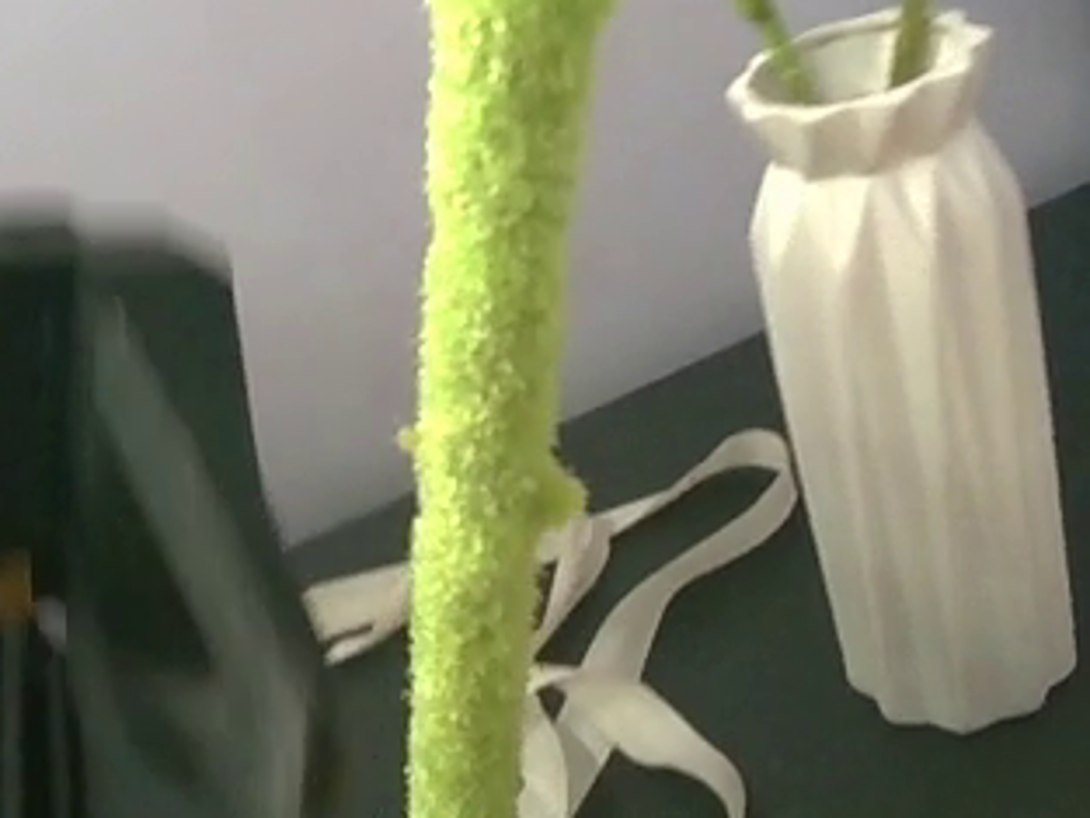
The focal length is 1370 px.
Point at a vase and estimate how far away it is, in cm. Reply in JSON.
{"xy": [889, 217], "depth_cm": 38.1}
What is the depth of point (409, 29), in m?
0.685
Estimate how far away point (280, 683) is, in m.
0.145
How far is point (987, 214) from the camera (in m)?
0.385
